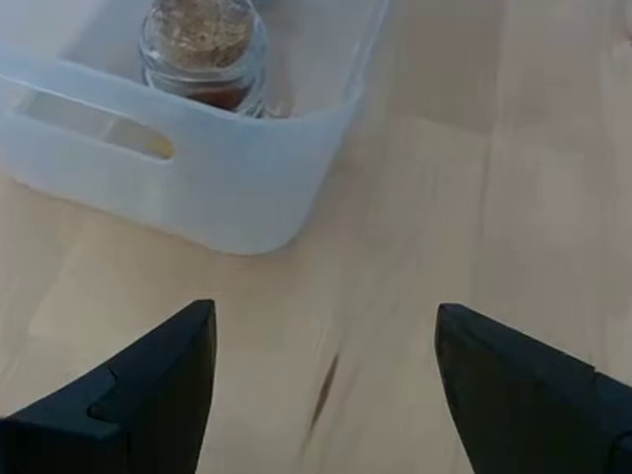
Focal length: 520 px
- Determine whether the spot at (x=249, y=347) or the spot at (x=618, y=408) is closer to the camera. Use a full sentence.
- For the spot at (x=249, y=347) versus the spot at (x=618, y=408), closer to the camera is the spot at (x=618, y=408).
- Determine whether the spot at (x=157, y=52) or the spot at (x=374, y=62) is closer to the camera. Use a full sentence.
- For the spot at (x=157, y=52) versus the spot at (x=374, y=62), closer to the camera is the spot at (x=157, y=52).
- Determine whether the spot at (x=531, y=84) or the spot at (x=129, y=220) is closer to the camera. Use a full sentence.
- For the spot at (x=531, y=84) versus the spot at (x=129, y=220), closer to the camera is the spot at (x=129, y=220).
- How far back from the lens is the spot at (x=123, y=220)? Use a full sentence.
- From where the picture was taken, the spot at (x=123, y=220) is about 18.4 centimetres away.
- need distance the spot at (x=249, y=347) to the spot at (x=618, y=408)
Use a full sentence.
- The distance separating the spot at (x=249, y=347) and the spot at (x=618, y=408) is roughly 12.0 centimetres.
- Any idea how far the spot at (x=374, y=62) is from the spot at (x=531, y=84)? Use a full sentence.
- The 3D distance between the spot at (x=374, y=62) and the spot at (x=531, y=84) comes to 7.2 centimetres.
